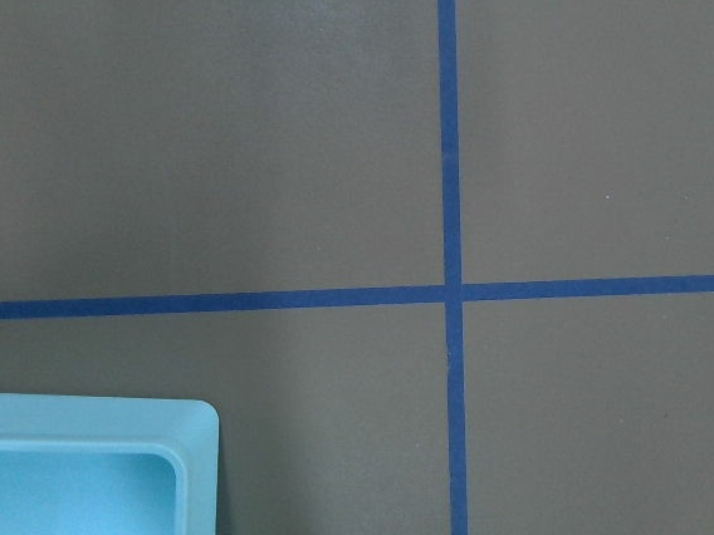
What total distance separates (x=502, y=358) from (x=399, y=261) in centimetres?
8.4

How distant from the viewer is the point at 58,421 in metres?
0.272

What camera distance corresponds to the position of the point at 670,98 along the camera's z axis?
33.7cm

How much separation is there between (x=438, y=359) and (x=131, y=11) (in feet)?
0.868

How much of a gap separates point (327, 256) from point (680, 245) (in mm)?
211

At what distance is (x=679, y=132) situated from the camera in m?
0.338

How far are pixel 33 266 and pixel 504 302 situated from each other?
272 millimetres

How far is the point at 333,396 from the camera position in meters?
0.340

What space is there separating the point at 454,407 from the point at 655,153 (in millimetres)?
192

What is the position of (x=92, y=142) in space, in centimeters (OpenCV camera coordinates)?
(-14.9, -7.1, 33.2)

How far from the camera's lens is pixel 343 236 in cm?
33.7

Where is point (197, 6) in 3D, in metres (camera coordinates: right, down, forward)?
(-0.090, -0.147, 0.330)

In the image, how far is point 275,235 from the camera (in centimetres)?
33.6

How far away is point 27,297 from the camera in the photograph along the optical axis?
1.098ft

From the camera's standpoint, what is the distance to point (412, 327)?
1.115 ft

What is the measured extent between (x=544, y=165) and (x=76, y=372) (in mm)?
297

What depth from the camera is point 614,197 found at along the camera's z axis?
1.111 feet

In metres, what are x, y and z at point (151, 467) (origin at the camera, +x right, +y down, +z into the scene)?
(-0.117, 0.115, 0.335)
